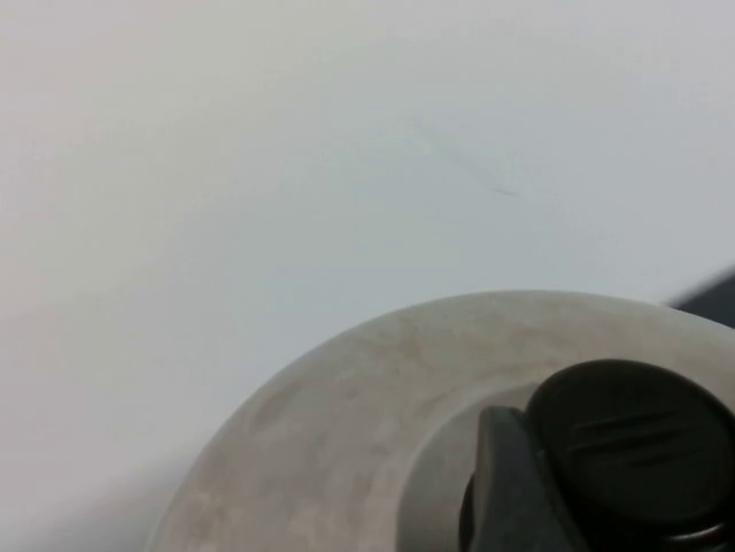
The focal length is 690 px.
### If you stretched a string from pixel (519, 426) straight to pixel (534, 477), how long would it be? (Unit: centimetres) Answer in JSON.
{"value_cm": 1.6}

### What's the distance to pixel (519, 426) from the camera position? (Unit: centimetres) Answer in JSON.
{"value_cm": 10.1}

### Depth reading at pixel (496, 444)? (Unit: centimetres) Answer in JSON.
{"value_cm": 9.7}

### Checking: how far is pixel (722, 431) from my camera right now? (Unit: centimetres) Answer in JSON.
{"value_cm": 10.7}

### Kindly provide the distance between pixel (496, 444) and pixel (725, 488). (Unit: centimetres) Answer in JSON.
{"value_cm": 3.5}

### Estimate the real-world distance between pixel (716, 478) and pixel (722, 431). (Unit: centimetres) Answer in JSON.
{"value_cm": 0.9}

